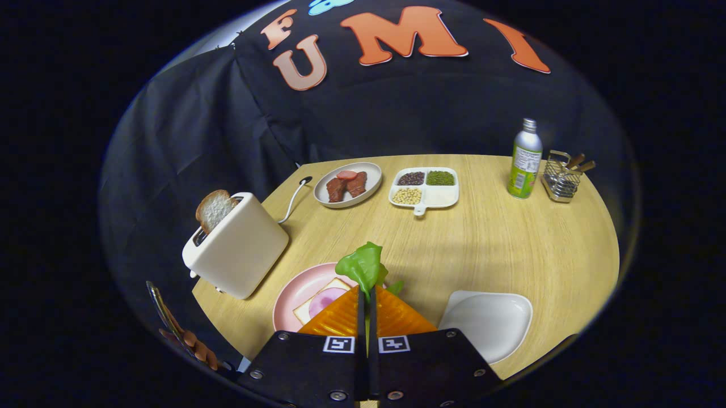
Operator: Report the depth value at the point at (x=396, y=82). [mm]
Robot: roughly 485 millimeters
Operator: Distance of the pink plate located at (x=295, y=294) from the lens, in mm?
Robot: roughly 281 millimeters
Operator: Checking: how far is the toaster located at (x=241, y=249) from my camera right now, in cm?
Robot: roughly 29.2 centimeters
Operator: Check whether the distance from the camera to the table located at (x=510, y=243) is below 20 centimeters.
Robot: no
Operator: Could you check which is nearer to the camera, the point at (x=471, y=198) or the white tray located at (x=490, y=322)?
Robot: the white tray located at (x=490, y=322)
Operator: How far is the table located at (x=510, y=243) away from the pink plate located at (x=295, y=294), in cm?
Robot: roughly 39.9 centimeters
